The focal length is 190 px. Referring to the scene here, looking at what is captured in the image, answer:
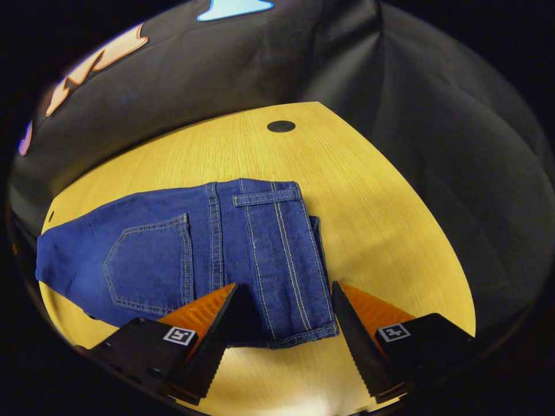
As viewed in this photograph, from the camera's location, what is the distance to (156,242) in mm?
187

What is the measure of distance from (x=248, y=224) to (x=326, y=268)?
0.091 metres

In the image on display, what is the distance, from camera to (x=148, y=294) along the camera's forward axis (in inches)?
5.69

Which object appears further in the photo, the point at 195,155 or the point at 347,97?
the point at 347,97

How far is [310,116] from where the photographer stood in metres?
0.359

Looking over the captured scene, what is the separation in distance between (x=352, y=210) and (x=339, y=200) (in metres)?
0.021

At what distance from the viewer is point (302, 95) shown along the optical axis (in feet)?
1.335

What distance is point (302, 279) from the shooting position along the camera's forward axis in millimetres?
146

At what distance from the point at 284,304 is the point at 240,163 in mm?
224

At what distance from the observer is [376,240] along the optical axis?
173mm

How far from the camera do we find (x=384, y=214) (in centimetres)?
19.2

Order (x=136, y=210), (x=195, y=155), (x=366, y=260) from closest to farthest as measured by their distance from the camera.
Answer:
(x=366, y=260) → (x=136, y=210) → (x=195, y=155)

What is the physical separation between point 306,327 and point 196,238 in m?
0.148

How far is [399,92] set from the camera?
14.51 inches

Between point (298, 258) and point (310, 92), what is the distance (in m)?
0.480

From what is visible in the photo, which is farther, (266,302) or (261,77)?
(261,77)

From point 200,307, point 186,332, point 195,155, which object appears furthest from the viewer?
point 195,155

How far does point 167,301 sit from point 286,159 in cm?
25.9

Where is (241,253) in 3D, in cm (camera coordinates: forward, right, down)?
(16.8, -3.4, 4.8)

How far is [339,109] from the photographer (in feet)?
1.533

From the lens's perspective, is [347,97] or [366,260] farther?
[347,97]

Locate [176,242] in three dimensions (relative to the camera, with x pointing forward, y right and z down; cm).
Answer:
(18.4, -11.6, 4.3)

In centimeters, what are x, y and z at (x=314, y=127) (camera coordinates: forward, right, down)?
(32.5, 7.0, -17.9)
